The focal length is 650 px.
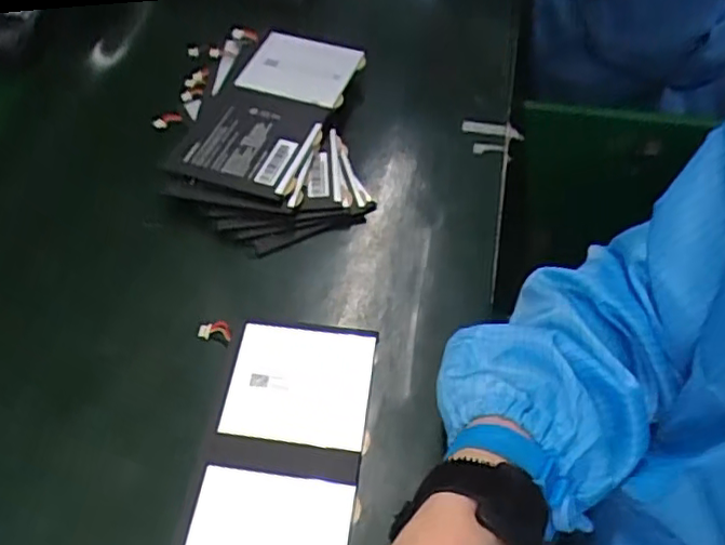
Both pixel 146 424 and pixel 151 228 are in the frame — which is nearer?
pixel 146 424

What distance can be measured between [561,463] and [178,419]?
0.681 feet

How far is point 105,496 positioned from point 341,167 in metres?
0.256

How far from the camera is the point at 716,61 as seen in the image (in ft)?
2.763

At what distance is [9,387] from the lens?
376 mm

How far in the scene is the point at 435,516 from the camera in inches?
9.78

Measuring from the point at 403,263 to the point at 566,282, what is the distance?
4.45 inches

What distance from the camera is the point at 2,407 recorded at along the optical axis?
1.212 feet

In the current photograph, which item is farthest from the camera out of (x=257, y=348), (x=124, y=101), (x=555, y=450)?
(x=124, y=101)

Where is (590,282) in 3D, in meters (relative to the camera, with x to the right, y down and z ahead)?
(0.126, 0.006, 0.362)

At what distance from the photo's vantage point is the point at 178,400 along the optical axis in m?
0.379

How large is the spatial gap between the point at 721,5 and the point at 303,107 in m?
0.598

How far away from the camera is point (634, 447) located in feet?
1.073

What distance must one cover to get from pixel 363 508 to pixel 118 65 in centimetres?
41.5

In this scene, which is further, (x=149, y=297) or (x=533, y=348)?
(x=149, y=297)

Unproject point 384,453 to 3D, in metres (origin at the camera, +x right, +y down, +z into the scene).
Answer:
(0.012, 0.101, 0.365)

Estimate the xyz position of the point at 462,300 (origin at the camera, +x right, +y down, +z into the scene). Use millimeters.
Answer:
(65, 18, 426)

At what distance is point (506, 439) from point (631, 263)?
0.415 feet

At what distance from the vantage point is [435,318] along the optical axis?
16.38 inches

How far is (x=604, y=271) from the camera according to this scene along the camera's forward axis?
367mm

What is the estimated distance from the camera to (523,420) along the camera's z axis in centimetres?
29.9

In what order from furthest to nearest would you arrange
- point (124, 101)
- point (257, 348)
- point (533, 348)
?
1. point (124, 101)
2. point (257, 348)
3. point (533, 348)
